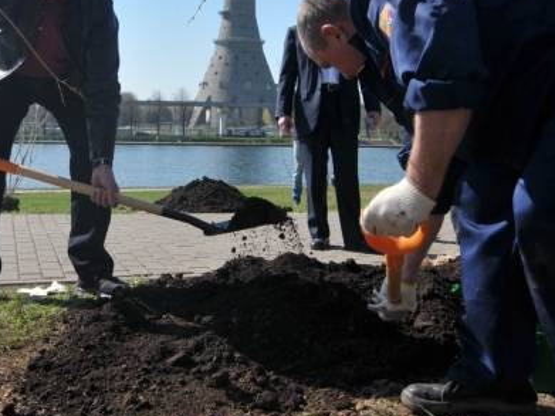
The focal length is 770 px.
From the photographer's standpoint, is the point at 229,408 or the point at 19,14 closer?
the point at 229,408

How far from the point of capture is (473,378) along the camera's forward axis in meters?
2.85

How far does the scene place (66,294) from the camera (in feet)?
14.9

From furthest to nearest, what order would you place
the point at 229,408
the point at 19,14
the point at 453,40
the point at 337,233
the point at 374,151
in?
the point at 374,151 > the point at 337,233 > the point at 19,14 > the point at 229,408 > the point at 453,40

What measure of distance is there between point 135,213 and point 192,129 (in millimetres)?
61400

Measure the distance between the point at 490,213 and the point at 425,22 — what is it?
2.91 feet

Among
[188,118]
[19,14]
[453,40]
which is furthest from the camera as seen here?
[188,118]

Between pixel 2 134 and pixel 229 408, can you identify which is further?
pixel 2 134

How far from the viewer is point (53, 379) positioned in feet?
9.95

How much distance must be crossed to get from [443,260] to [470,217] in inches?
98.3

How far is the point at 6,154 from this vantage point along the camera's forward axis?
453 cm

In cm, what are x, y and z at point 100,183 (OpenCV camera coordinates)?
(-97, -13, 417)

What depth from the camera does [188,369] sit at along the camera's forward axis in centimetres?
304

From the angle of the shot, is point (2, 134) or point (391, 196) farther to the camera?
point (2, 134)

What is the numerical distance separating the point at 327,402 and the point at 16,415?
1126 millimetres

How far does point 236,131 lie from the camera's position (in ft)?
223

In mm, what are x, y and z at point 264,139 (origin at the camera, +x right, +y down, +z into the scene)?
(-953, -4995, 56725)

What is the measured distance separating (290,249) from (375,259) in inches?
27.8

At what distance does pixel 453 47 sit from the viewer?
2.19 metres

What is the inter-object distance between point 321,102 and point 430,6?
4.33 meters

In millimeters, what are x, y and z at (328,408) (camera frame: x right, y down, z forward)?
(177, 711, 2856)

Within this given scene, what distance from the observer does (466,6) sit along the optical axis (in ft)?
7.39

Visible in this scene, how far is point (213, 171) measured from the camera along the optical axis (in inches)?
1163
